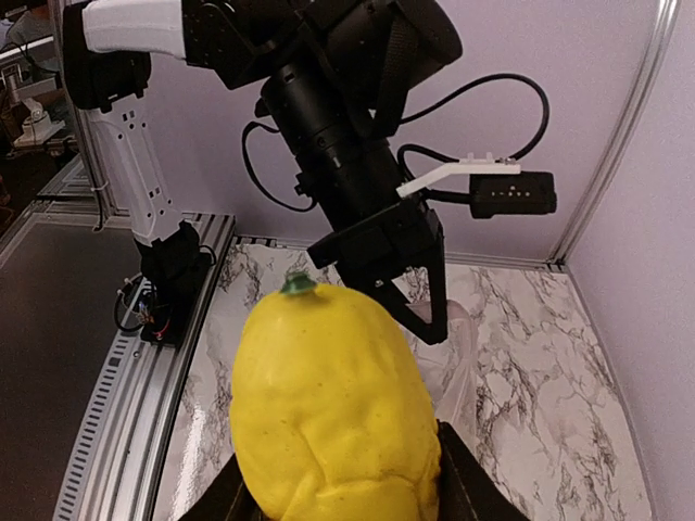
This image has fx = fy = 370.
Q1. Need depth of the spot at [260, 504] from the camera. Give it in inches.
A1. Estimated at 2.5 inches.

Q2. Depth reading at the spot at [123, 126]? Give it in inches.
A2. Its depth is about 14.3 inches.

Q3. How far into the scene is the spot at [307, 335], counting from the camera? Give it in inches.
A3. Roughly 2.8 inches.

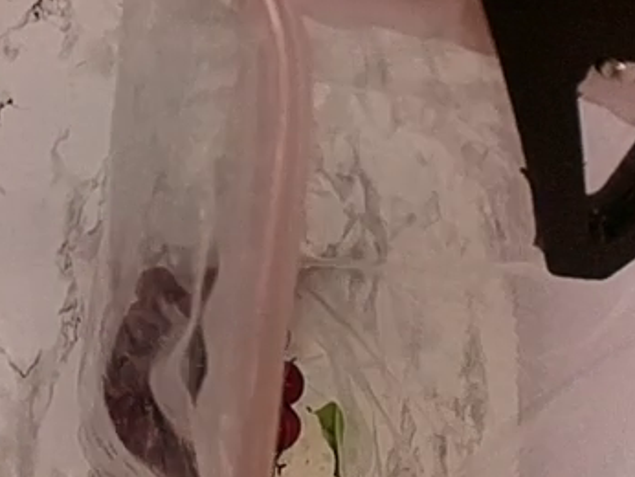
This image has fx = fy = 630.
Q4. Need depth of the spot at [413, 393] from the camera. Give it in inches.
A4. Estimated at 19.0 inches.

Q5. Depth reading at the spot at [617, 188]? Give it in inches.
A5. Its depth is about 4.6 inches.

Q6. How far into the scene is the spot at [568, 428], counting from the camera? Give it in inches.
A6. Roughly 21.7 inches.

